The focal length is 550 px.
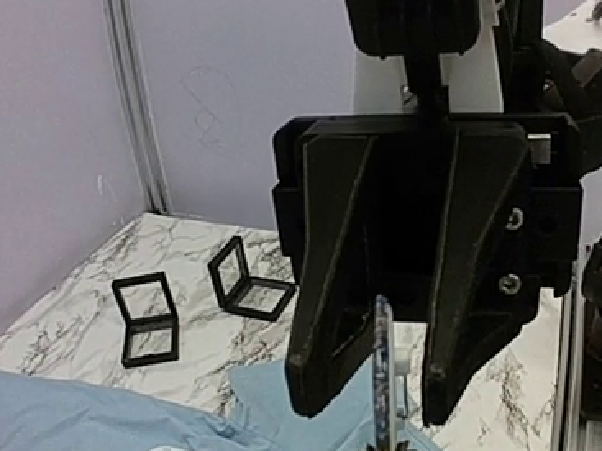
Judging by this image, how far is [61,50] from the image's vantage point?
0.769 meters

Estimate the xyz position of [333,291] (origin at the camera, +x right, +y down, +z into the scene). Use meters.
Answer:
(0.007, 0.015, 0.127)

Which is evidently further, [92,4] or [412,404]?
[92,4]

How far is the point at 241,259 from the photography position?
2.386 feet

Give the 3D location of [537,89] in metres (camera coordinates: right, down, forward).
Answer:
(0.110, -0.064, 0.238)

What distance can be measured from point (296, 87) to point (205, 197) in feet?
0.952

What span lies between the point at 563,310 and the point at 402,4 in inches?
22.57

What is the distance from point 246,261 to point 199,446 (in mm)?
284

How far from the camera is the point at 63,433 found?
540mm

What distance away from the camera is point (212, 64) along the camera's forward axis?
835 millimetres

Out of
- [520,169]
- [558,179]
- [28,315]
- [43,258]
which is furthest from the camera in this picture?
[43,258]

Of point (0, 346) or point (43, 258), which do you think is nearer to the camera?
point (0, 346)

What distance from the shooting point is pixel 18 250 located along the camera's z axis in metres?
0.753

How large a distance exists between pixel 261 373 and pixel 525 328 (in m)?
0.302

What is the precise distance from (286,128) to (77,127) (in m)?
0.740

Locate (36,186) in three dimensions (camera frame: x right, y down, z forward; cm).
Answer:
(-39.9, -5.3, 77.2)

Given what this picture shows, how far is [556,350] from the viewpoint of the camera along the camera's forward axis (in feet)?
1.813

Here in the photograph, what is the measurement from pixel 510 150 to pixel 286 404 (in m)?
0.456

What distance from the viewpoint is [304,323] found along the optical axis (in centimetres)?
11.8

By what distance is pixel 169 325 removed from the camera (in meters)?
0.686

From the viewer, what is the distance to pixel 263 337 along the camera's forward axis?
0.651m

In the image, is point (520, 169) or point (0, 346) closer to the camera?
point (520, 169)

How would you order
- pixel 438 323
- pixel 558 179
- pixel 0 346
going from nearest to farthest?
1. pixel 438 323
2. pixel 558 179
3. pixel 0 346
